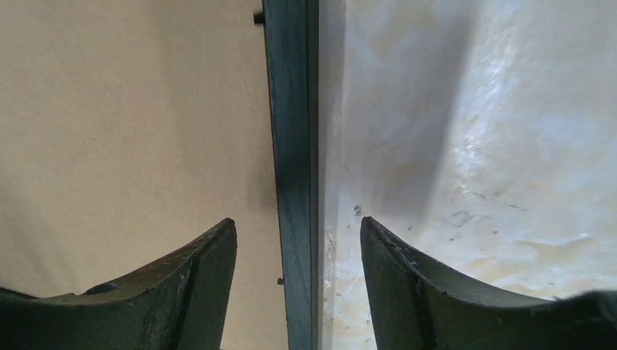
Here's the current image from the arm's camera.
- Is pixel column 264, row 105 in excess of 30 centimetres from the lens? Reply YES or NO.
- NO.
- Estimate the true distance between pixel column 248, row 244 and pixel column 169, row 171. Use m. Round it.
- 0.06 metres.
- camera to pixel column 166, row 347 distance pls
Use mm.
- 71 millimetres.
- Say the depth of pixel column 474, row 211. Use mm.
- 143 millimetres.
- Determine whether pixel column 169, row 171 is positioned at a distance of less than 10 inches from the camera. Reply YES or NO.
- YES.
